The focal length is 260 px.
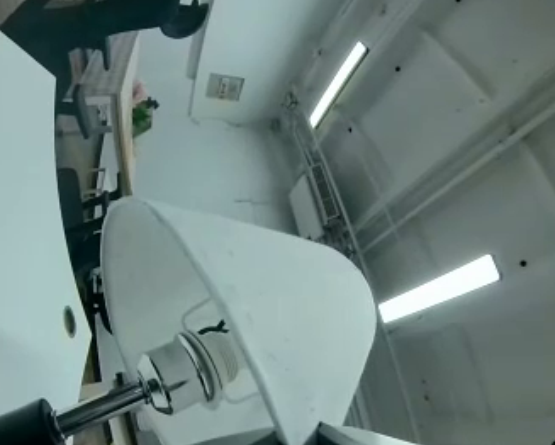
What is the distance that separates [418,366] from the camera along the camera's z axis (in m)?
2.669

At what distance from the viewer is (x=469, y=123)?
2099 millimetres

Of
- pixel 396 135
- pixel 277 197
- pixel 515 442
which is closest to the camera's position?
pixel 515 442

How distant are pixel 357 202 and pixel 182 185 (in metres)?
2.538

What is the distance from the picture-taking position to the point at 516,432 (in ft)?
4.590

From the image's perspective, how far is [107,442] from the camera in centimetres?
169.5

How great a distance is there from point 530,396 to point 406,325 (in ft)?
5.608

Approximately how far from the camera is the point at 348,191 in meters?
3.862

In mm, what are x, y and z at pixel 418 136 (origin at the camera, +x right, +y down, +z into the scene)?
(1582, -1067, 2801)

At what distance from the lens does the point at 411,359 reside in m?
2.780

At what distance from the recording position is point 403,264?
304.9 cm

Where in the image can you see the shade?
(250, 311)

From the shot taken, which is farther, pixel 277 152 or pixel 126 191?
pixel 277 152

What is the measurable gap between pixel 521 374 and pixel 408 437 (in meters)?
1.738

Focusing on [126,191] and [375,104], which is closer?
[126,191]

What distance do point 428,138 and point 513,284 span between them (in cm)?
179.6

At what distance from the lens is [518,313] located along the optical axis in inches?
69.07

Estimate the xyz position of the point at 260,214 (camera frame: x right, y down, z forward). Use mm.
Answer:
(-260, -122, 4029)
